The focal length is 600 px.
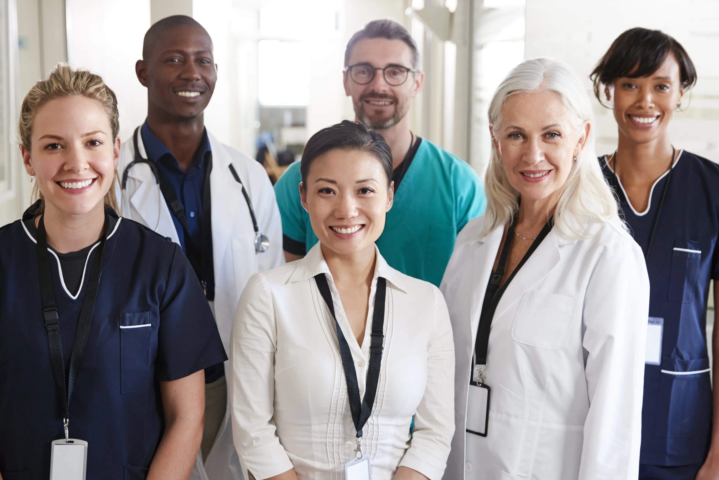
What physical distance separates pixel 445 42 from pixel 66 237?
131 inches

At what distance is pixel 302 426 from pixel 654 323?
977 mm

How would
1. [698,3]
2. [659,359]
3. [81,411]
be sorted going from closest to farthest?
[81,411] < [659,359] < [698,3]

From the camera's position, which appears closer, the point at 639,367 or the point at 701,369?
the point at 639,367

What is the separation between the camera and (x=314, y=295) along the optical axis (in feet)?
4.30

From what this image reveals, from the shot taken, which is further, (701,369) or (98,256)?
(701,369)

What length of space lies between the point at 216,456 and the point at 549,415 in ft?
3.35

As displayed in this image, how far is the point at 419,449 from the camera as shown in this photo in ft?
4.29

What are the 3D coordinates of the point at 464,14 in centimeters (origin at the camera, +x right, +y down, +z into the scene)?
(64, -137, 363)

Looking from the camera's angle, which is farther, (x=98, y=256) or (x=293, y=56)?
(x=293, y=56)

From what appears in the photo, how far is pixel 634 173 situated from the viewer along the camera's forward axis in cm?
170

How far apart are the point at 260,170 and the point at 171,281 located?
716 millimetres

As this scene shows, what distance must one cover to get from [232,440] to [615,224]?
1247mm

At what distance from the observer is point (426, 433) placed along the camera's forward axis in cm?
134

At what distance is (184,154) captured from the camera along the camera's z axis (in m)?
1.80

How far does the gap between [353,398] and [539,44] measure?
2.06 metres

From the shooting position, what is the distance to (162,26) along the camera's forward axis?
177 cm

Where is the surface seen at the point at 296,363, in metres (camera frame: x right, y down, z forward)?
(-0.13, 0.26, 1.25)

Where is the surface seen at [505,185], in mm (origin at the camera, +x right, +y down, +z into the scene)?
(376, -139, 1545)

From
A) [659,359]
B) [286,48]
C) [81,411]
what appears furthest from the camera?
[286,48]

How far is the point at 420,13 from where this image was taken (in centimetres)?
360

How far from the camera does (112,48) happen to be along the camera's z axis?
109 inches

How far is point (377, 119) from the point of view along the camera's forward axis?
2.04 meters
